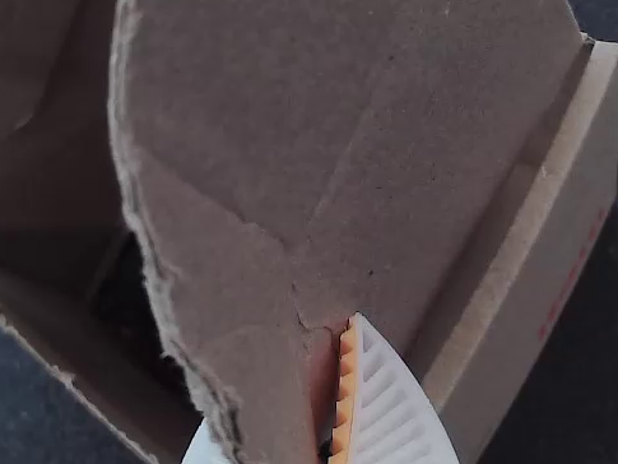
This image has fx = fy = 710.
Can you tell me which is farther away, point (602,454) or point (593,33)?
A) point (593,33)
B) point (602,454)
A
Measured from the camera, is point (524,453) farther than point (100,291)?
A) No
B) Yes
A
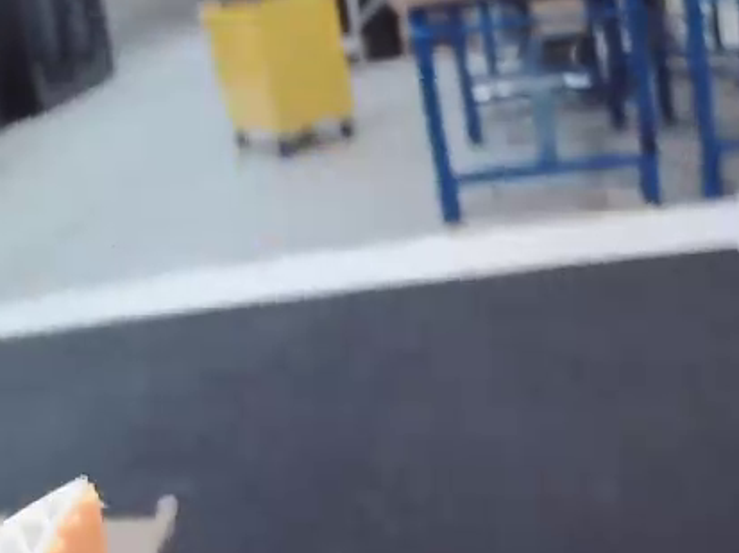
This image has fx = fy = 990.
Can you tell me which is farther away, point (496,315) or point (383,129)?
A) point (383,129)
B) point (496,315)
A
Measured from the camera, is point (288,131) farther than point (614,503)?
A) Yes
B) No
A
